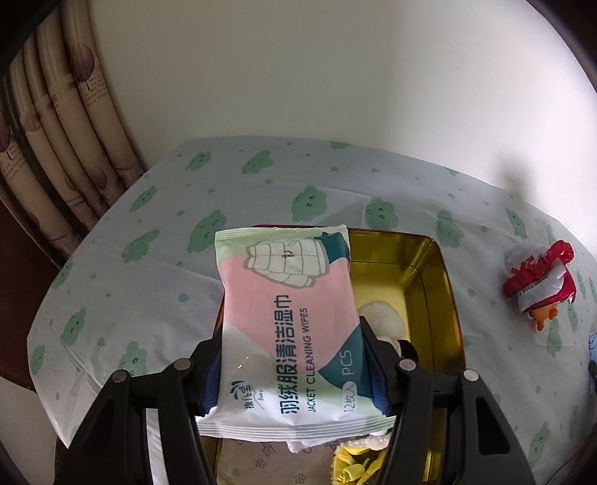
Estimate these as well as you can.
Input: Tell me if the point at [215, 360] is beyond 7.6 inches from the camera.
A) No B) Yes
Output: A
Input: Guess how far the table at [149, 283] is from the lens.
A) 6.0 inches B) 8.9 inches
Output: B
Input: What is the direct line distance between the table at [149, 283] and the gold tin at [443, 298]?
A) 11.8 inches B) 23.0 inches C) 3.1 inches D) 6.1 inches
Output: A
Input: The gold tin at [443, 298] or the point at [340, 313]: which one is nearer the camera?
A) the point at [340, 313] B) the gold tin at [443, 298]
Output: A
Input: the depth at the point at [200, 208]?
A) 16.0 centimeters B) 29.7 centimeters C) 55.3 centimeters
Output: B
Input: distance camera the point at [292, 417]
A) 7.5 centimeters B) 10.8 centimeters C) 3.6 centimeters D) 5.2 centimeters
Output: A
